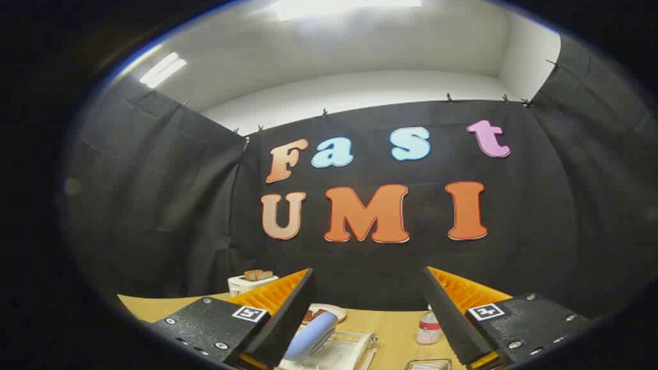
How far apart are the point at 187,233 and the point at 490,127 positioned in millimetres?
1584

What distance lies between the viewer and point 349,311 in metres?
0.62

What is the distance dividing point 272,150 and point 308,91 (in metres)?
0.72

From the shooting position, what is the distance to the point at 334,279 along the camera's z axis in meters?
0.76

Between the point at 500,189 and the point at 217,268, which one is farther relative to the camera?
the point at 217,268

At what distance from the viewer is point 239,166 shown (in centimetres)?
118.6

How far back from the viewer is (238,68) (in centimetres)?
147.4

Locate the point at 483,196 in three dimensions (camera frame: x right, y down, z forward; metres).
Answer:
(0.594, 0.040, 0.651)

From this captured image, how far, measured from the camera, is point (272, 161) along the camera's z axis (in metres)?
1.12

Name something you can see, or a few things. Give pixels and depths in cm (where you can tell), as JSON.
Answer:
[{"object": "small bottle", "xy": [429, 328], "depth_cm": 29.9}, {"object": "clear dish rack", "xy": [332, 359]}, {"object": "small round dish", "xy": [327, 312]}, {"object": "pale blue plate", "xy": [312, 336]}, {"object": "white toaster", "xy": [244, 286]}]

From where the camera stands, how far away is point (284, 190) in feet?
3.31

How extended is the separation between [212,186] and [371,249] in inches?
36.52

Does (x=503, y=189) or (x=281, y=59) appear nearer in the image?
(x=503, y=189)

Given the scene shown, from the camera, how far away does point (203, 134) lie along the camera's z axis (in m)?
1.04

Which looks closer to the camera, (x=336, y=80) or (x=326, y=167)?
(x=326, y=167)

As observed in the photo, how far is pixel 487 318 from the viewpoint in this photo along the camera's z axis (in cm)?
4.7

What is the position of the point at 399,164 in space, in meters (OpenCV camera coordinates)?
(0.289, -0.100, 0.832)

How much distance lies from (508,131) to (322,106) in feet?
3.77
